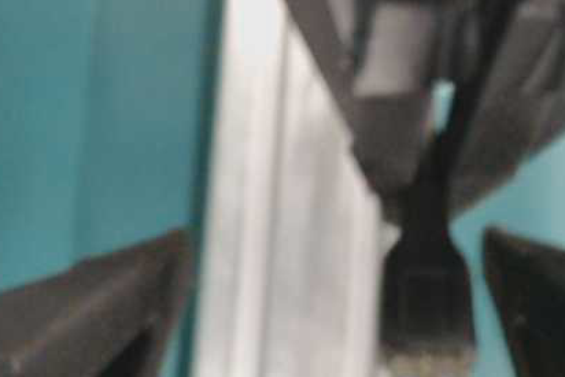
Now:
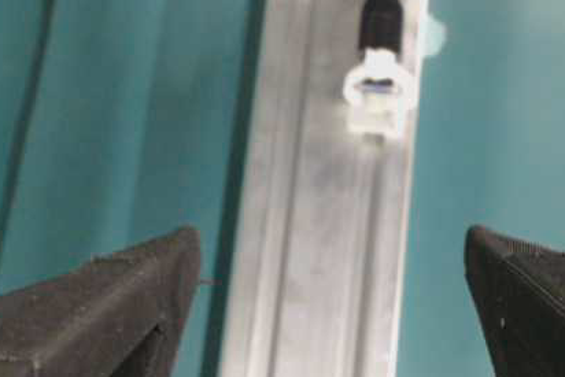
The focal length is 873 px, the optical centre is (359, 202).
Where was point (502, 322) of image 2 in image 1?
on the gripper
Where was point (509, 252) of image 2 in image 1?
on the gripper
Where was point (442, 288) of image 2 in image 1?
out of view
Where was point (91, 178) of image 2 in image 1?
out of view
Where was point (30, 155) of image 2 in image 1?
out of view
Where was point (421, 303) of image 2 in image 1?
out of view
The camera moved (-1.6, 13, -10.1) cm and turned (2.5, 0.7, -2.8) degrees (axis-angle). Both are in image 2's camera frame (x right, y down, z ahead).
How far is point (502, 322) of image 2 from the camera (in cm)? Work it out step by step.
In image 1: it moves with the camera, so can't triangulate
Depth ≈ 13.9 cm
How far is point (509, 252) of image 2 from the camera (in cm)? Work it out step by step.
In image 1: it moves with the camera, so can't triangulate
Depth ≈ 13.5 cm
